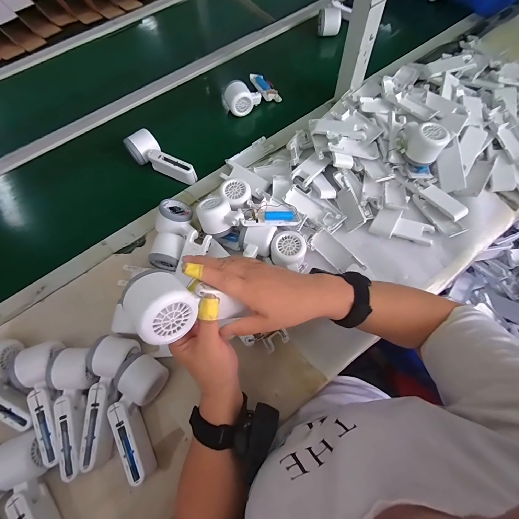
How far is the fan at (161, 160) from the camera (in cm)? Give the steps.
Edges: (129, 135), (191, 185)
True size ≈ 16.7 cm
Size in pixels = sqrt((191 - 129)^2 + (185 - 135)^2) = 80 px
Focal length ≈ 270 px
Depth = focal length * true size / size in pixels = 270 * 16.7 / 80 = 56.4 cm
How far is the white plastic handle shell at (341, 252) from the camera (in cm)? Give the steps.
Edges: (317, 231), (364, 273)
True size ≈ 11.3 cm
Size in pixels = sqrt((364 - 317)^2 + (273 - 231)^2) = 63 px
Depth = focal length * true size / size in pixels = 270 * 11.3 / 63 = 48.4 cm
